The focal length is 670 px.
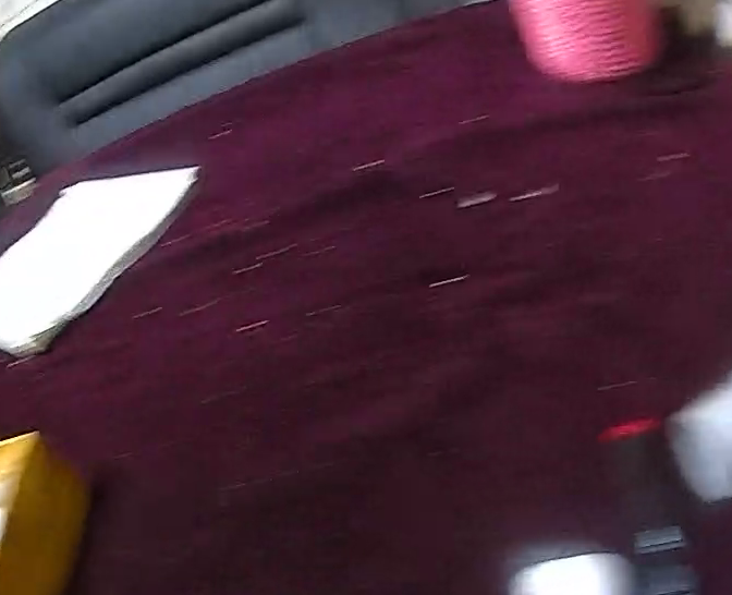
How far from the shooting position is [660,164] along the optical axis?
29.9 cm

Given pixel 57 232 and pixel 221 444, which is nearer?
pixel 221 444

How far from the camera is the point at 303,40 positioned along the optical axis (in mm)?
1262

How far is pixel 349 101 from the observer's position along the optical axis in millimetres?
459

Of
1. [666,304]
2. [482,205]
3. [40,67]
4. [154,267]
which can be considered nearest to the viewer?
[666,304]

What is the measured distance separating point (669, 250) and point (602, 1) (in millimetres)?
160

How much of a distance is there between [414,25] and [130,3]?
1005 mm

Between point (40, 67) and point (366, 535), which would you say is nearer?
point (366, 535)

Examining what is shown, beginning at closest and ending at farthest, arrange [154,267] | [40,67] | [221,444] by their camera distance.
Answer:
1. [221,444]
2. [154,267]
3. [40,67]

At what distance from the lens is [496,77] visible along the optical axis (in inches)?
16.03

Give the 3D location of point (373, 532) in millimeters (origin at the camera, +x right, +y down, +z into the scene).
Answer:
(4, 78, 216)

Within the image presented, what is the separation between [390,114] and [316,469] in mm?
257

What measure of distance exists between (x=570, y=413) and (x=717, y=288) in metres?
0.083

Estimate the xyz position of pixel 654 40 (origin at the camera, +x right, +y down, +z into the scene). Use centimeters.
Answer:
(17.7, -16.0, 35.7)

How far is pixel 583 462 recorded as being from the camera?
0.680ft

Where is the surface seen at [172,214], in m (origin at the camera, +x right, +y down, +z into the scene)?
(-0.129, -0.060, 0.448)

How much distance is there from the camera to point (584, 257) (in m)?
0.274

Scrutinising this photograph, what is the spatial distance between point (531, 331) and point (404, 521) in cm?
8.9

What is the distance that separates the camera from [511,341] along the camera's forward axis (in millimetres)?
256

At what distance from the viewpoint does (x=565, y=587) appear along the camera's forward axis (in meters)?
0.158

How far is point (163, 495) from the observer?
0.863ft

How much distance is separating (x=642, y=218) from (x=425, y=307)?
10.6cm
